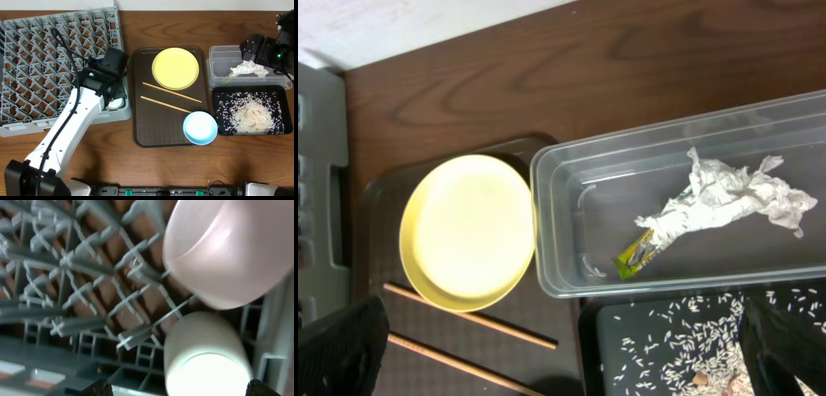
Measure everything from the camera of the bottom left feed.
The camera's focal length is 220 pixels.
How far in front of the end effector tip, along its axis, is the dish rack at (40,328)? 14.9 cm
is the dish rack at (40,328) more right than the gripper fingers No
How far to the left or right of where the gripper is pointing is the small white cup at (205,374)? 2.1 cm right
